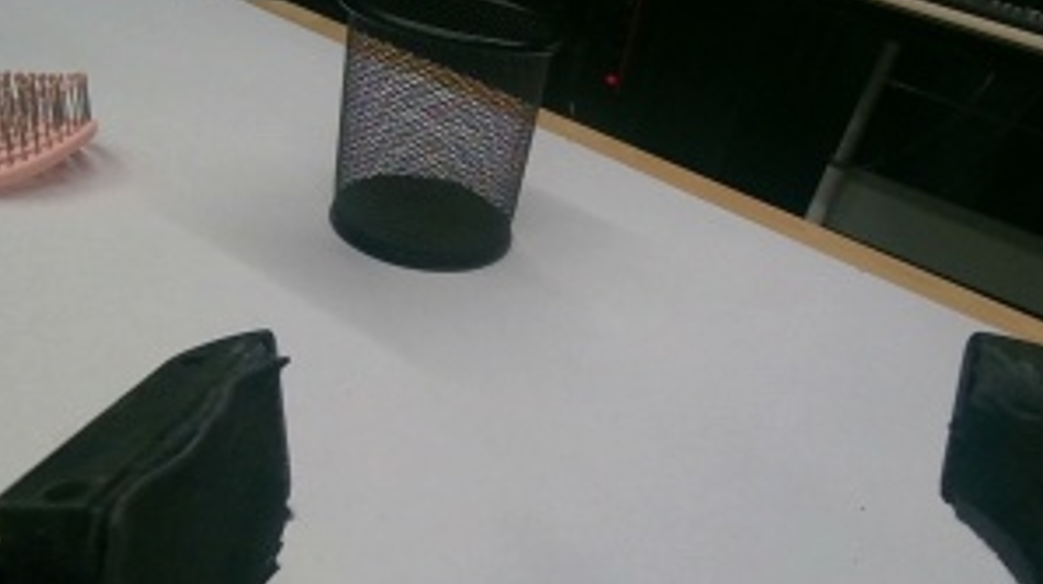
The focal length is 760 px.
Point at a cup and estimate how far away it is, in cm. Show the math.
Pixel: (439, 120)
Opposite edges: (341, 107), (529, 149)
Size in pixels = sqrt((529 - 341)^2 + (149 - 107)^2) = 193 px
Actual size ≈ 7.8 cm
Depth = focal length * actual size / size in pixels = 760 * 7.8 / 193 = 30.7 cm
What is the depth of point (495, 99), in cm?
28.9
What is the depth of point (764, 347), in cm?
32.9
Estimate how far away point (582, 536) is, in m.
0.22
